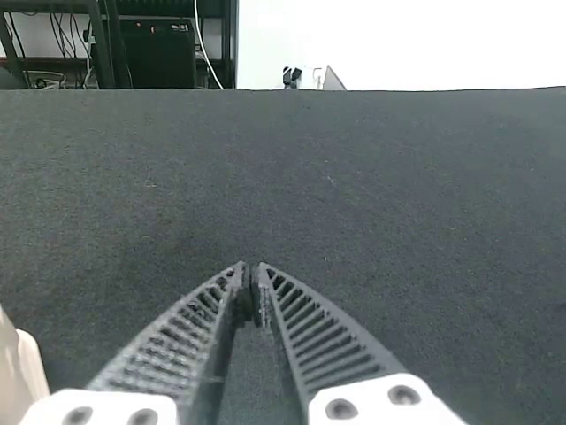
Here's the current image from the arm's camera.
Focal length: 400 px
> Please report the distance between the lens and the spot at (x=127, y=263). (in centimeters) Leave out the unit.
29.3
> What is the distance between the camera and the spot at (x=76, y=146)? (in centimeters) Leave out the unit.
38.9
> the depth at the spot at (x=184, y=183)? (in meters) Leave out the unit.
0.362
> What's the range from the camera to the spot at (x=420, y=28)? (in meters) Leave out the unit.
1.306
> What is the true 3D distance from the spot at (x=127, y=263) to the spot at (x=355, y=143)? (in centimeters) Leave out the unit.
26.0
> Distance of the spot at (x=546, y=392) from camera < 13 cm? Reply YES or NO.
NO
